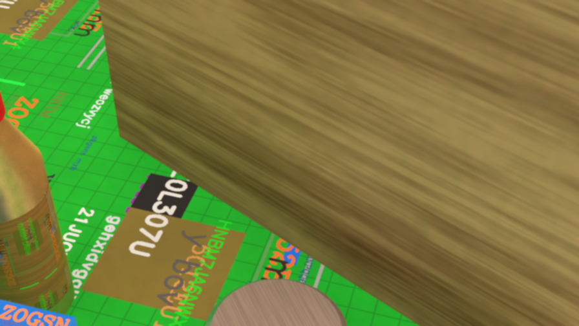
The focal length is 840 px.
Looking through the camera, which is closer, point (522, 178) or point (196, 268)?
point (522, 178)

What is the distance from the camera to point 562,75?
36.7 cm

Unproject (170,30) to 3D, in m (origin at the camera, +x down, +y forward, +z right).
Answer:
(-0.086, 0.544, -0.077)

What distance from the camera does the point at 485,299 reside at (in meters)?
0.48

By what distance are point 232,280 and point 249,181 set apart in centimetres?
6.9

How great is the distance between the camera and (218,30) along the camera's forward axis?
51.1 cm

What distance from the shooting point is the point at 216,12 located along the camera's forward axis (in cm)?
50.3

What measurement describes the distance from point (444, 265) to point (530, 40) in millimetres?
165

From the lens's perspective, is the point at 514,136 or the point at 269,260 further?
the point at 269,260

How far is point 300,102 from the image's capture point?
495mm

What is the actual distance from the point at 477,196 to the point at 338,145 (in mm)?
92

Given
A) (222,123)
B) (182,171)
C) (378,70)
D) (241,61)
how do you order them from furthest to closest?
1. (182,171)
2. (222,123)
3. (241,61)
4. (378,70)

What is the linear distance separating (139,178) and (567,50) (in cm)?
36.2

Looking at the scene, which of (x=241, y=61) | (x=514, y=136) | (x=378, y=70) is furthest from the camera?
(x=241, y=61)

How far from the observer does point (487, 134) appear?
0.41m

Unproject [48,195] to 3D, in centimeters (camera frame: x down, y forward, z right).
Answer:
(1.9, 48.1, -13.9)

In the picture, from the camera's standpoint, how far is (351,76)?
1.492ft

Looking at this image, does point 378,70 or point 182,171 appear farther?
point 182,171

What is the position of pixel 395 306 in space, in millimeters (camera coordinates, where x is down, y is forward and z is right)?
(93, 540, 69)

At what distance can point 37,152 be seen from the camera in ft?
1.54

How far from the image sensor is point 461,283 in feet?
1.59

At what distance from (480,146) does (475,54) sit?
52mm
